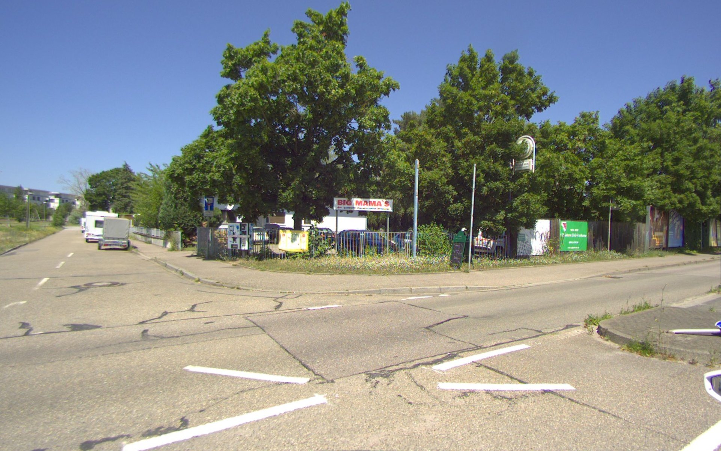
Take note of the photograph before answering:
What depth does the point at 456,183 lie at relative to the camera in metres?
18.0

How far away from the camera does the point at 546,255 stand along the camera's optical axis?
1689cm

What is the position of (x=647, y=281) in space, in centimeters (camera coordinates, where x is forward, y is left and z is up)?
(1122, -862, -156)

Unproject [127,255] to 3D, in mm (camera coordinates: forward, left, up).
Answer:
(19703, 12594, -1384)

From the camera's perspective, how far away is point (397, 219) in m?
51.7

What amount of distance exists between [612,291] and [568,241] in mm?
11191

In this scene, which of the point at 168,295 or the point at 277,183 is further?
the point at 277,183

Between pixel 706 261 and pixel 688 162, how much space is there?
26.5ft

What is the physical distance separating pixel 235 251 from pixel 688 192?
1103 inches

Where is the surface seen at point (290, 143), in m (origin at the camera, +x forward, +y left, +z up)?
(15.89, 3.12, 3.48)

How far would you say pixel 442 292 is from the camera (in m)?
9.16

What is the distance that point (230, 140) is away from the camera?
47.3 ft

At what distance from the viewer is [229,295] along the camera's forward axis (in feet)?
28.0

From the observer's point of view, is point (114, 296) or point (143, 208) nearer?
point (114, 296)

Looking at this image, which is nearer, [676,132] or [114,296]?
[114,296]

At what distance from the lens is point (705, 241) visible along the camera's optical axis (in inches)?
1224

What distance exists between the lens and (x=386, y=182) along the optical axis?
51.2ft

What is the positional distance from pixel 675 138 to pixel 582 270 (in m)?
18.8

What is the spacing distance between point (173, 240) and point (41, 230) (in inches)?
1326

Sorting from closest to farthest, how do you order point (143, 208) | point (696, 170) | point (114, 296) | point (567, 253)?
point (114, 296) → point (567, 253) → point (696, 170) → point (143, 208)

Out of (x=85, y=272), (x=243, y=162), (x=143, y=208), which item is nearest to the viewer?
(x=85, y=272)

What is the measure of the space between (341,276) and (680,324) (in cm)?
745

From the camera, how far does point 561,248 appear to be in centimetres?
1915
